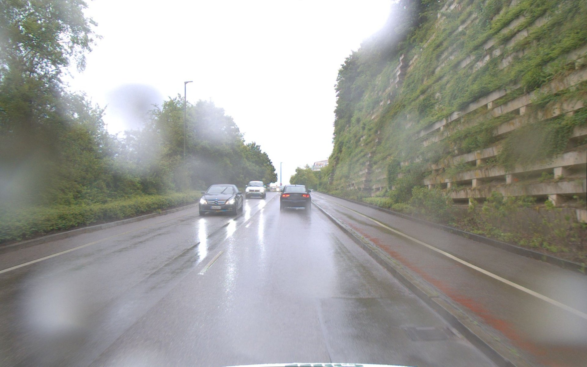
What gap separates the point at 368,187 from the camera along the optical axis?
1532 inches

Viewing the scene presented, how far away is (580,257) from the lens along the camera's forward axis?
8211mm

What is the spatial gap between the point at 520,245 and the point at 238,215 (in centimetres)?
1442

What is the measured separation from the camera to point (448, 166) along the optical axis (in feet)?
61.8

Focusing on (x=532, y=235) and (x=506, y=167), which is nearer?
(x=532, y=235)

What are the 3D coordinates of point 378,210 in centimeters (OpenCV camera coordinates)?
(382, 136, 2335)

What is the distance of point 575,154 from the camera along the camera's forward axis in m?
10.5

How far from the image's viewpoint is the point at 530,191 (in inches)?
479

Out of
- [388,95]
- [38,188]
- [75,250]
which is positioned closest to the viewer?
[75,250]

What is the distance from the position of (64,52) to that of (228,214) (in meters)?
10.3

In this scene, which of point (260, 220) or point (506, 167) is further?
point (260, 220)

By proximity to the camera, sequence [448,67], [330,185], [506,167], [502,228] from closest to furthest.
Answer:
1. [502,228]
2. [506,167]
3. [448,67]
4. [330,185]

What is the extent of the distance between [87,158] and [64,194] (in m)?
2.47

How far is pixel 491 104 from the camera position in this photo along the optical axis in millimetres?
15932

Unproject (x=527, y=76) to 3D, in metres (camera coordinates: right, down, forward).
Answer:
(6.04, -2.61, 13.02)

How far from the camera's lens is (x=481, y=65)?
722 inches

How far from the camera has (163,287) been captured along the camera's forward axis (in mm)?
7012

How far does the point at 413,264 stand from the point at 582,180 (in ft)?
13.9

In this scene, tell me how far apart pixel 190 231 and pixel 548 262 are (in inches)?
394

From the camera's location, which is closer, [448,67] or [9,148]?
[9,148]

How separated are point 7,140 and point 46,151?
76.6 inches

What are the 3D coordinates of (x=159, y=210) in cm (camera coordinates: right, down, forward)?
(-621, 129, 2212)

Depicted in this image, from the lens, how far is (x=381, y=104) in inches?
1708
